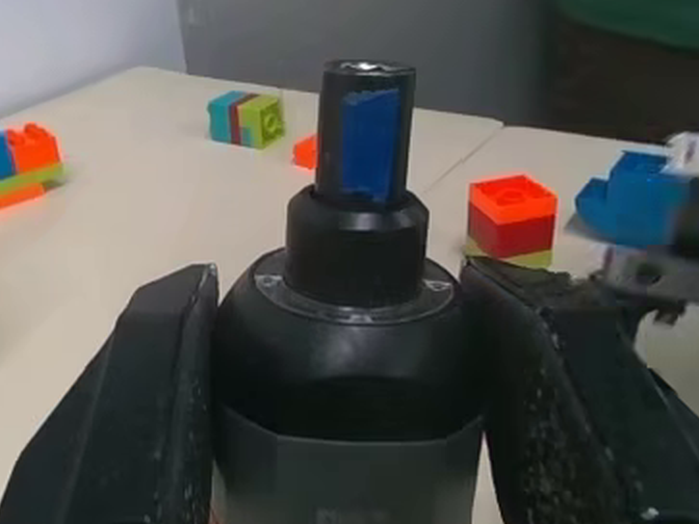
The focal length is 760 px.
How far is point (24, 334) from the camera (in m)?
0.358
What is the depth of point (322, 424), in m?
0.080
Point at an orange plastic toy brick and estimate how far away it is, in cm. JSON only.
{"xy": [511, 209], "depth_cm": 35.8}
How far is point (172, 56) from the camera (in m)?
0.853
